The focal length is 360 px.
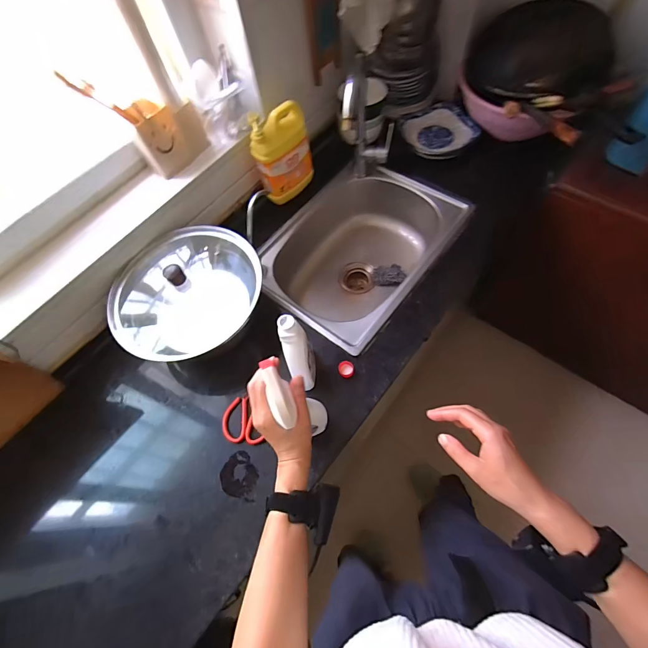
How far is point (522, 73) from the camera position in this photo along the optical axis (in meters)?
0.840

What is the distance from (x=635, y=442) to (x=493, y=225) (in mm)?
949

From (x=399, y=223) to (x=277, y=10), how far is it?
0.560m

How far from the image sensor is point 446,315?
5.289ft

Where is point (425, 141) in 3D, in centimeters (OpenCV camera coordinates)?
(28.6, -51.4, 101.2)

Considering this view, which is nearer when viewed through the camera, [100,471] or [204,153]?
[204,153]

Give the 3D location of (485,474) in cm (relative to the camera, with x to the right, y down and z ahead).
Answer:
(17.3, 16.1, 38.5)

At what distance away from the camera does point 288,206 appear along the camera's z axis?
100.2 cm

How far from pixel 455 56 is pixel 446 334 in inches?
39.84

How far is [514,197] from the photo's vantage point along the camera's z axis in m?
1.276

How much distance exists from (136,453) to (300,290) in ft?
3.959

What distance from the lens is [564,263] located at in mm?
1131

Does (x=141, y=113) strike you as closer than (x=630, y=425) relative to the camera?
Yes

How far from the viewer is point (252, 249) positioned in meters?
0.779

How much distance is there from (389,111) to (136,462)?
1715mm

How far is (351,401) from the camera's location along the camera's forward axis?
28.55 inches

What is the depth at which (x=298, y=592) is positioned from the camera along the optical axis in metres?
0.385

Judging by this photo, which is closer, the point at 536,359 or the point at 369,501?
the point at 536,359

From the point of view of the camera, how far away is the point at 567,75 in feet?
2.591

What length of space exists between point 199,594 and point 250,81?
1.009 metres

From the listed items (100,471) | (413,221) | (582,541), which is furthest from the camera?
(100,471)

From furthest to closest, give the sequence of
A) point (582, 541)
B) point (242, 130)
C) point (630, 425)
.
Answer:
point (630, 425), point (242, 130), point (582, 541)

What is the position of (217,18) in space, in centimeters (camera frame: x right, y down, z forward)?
(-21.4, -61.7, 72.4)
